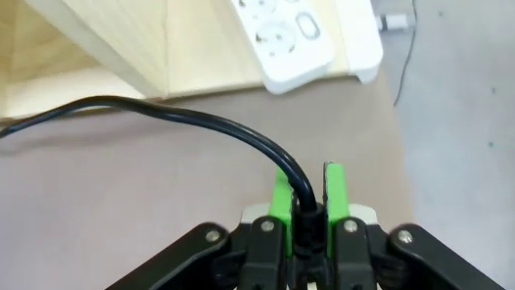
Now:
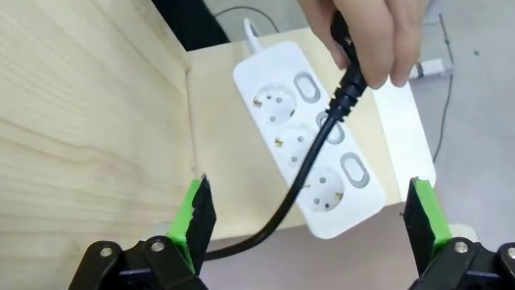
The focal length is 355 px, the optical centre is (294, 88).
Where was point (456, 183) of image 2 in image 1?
[413, 135]
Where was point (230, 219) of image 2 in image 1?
[191, 75]
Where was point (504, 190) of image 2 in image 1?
[460, 147]
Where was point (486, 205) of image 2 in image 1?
[441, 159]
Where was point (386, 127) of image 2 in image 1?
[339, 6]
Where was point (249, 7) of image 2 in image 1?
out of view
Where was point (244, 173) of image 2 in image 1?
[208, 35]
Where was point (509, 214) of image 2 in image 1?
[464, 171]
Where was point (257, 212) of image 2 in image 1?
[216, 68]
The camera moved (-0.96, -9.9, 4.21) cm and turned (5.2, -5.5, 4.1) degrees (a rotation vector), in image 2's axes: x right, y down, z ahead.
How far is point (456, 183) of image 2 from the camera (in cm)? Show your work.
In image 1: (413, 135)
Lens distortion: too large to triangulate
Depth: about 123.1 cm
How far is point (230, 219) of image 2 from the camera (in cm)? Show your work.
In image 1: (191, 75)
Lens distortion: too large to triangulate
Depth: about 31.5 cm
